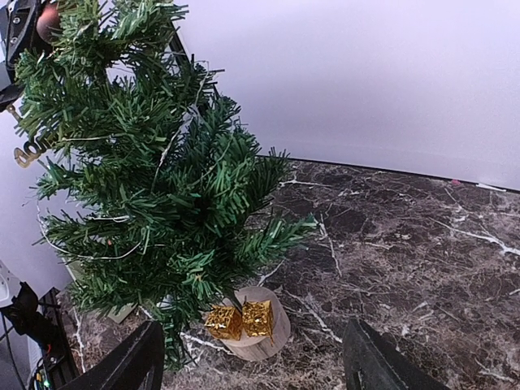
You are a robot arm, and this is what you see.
If the gripper always grabs whichever remaining object is closest to the camera, would it grab the stump at (252,348) later than the dark red bauble at (44,24)?
A. no
B. yes
B.
If a depth cutoff kept only the closer of the dark red bauble at (44,24) and the stump at (252,348), would the dark red bauble at (44,24) be cut out?
A. no
B. yes
A.
To slide the stump at (252,348) away from the dark red bauble at (44,24), which way do I push it, left or right, from the camera's view?
A. left
B. right
B.
To stack the stump at (252,348) on top of the dark red bauble at (44,24), which way across the picture must the stump at (252,348) be moved, right or left?
A. left
B. right
A.
